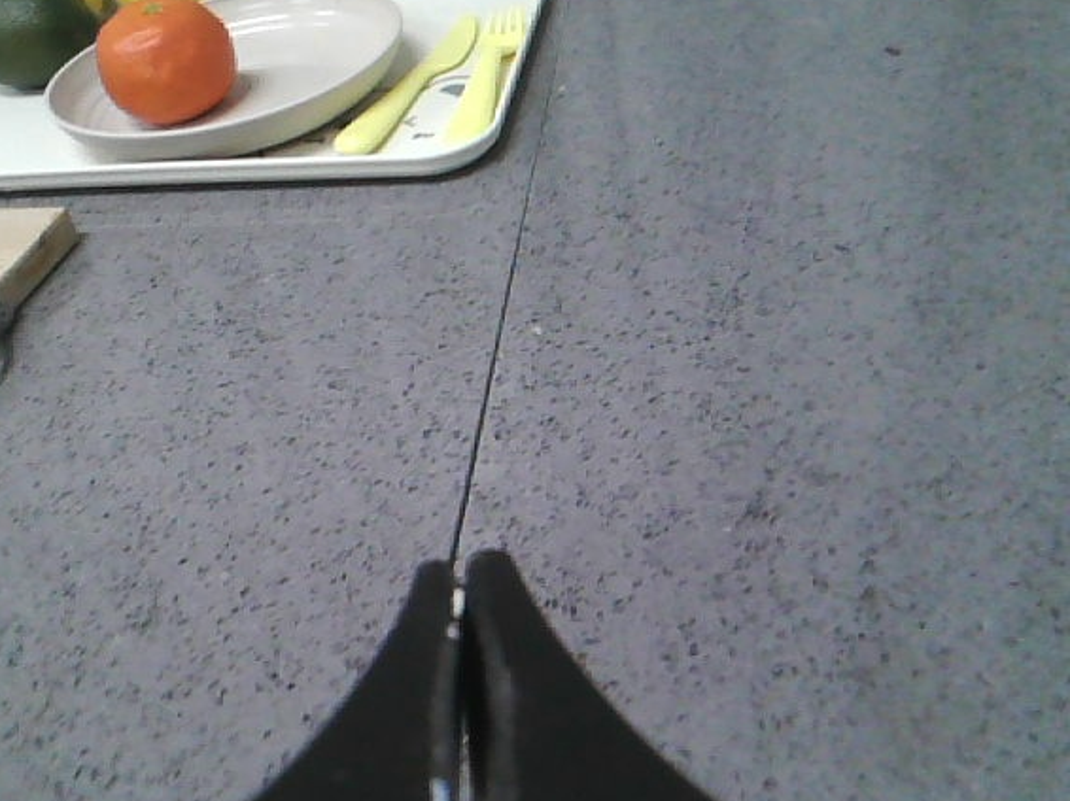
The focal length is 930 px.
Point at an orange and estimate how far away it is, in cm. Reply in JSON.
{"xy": [165, 50], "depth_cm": 47.4}
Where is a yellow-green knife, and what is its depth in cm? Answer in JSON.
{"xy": [375, 125], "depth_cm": 46.7}
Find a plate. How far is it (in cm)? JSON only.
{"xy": [316, 46], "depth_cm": 58.3}
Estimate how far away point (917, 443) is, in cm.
27.2
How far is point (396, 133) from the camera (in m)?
0.471
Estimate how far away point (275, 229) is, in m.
0.423
